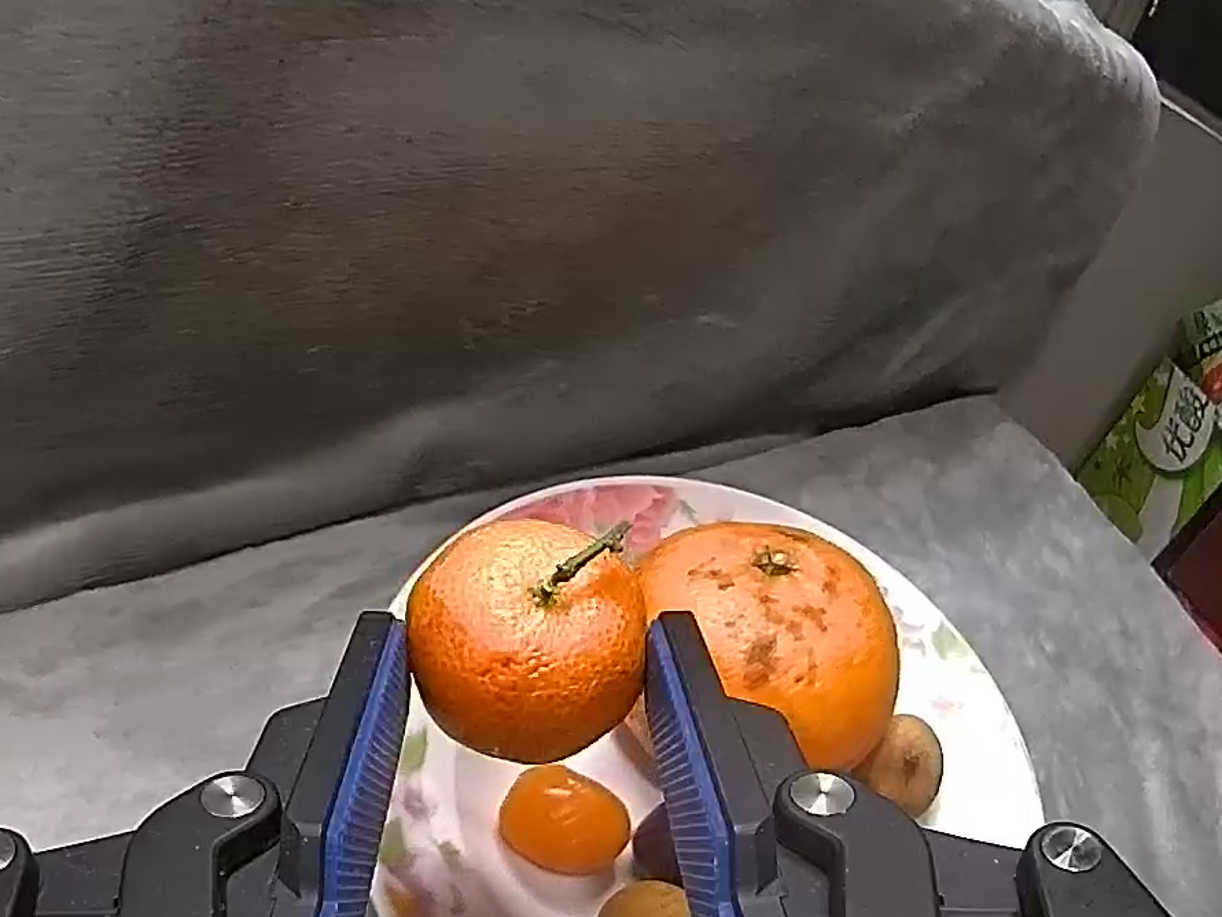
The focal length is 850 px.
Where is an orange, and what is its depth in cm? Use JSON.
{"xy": [525, 623], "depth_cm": 11.1}
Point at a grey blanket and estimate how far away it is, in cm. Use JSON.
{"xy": [21, 140], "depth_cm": 12.5}
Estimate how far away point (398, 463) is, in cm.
24.2
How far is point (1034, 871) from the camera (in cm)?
6.2
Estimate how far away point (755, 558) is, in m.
0.18
